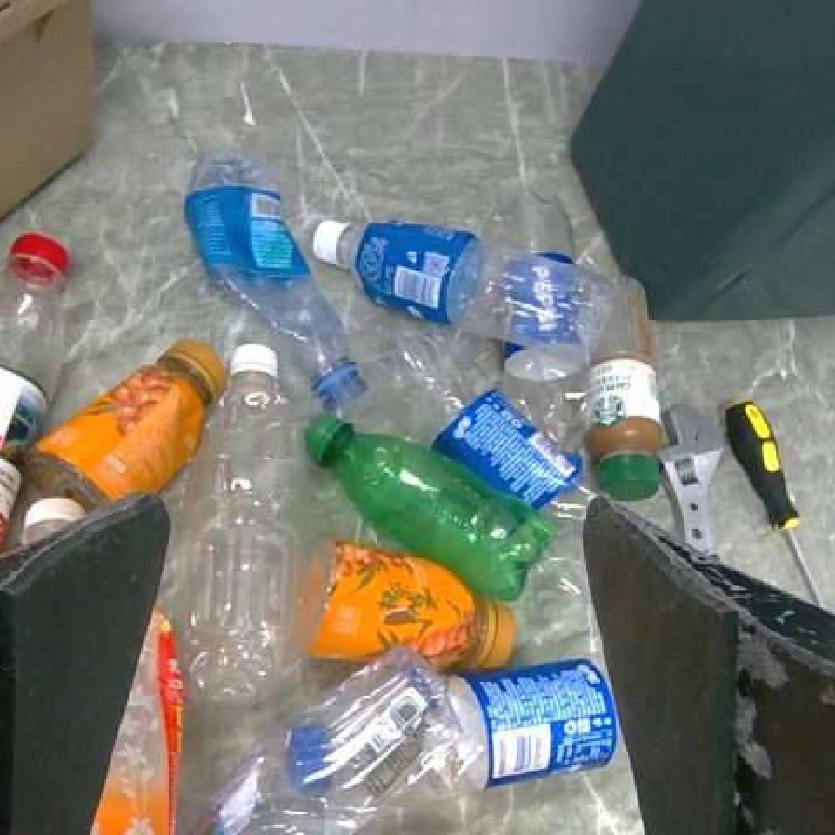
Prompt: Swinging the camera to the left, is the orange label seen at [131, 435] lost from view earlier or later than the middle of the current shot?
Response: later

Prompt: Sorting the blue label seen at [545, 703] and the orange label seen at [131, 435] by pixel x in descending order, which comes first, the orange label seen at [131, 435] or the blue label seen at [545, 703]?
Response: the blue label

